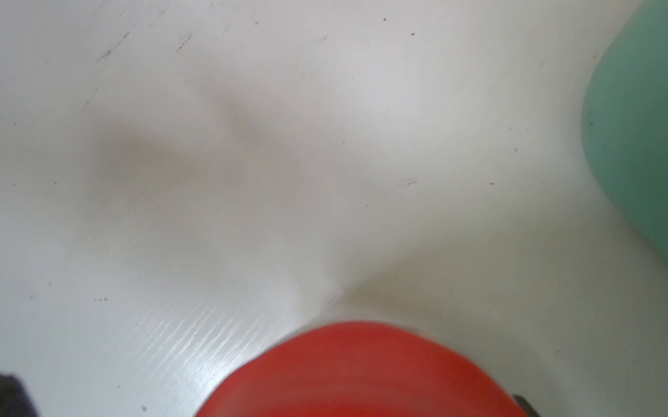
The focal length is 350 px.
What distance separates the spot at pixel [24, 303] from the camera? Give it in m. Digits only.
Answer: 0.188
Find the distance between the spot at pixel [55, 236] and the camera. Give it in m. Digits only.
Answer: 0.191
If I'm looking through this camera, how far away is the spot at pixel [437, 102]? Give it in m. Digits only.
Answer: 0.169
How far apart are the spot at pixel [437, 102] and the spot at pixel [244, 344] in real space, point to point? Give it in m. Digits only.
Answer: 0.141
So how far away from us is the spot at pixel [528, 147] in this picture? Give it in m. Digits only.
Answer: 0.159
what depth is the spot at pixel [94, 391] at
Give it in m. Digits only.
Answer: 0.176
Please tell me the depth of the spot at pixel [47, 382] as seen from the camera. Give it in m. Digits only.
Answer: 0.181
